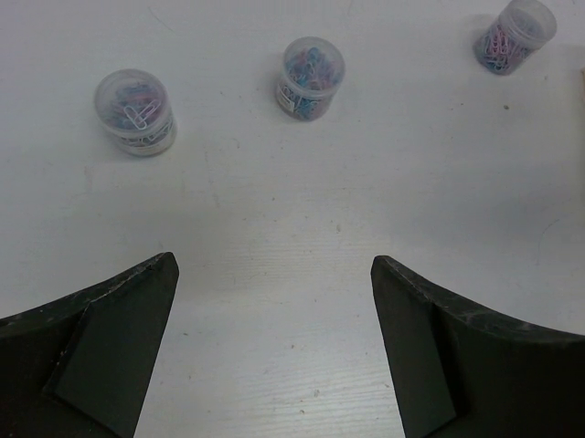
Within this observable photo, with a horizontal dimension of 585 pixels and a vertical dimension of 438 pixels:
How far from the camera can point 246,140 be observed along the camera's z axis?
35.6 cm

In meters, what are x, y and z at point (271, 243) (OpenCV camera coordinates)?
(-0.013, 0.019, 0.338)

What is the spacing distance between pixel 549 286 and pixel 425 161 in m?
0.183

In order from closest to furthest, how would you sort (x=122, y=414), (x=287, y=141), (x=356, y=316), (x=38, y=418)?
(x=38, y=418), (x=122, y=414), (x=356, y=316), (x=287, y=141)

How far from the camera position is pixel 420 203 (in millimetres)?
368

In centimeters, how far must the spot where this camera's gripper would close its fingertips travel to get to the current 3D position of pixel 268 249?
18.7

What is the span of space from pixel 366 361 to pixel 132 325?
26.6cm

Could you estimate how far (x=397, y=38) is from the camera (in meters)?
0.408

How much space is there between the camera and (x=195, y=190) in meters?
0.338

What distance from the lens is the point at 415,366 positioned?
0.331 feet

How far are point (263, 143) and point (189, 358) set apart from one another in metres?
0.211

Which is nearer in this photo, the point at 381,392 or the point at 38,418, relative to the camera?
the point at 38,418

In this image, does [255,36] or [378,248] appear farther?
[255,36]

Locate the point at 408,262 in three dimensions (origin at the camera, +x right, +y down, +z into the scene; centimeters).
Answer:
(12.1, 3.9, 35.3)

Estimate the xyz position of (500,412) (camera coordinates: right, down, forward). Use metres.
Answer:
(0.039, 0.035, 0.064)

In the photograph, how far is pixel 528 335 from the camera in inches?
2.61

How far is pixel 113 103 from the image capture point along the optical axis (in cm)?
29.1

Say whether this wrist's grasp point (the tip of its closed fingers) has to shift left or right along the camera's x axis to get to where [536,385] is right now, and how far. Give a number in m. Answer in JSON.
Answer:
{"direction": "right", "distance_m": 0.044}

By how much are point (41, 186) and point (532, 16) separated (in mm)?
519

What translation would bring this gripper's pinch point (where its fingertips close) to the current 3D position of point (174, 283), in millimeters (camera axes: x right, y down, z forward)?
(-42, 9, 4)

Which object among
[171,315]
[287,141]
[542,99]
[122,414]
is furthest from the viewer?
[542,99]

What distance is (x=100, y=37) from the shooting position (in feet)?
1.171

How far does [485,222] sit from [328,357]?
0.217 metres

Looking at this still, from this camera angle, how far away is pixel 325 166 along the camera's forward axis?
0.362 meters

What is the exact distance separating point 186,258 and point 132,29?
0.244m

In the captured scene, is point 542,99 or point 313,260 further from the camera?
point 542,99

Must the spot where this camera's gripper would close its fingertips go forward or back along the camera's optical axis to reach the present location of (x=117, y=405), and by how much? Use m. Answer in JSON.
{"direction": "back", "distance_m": 0.049}
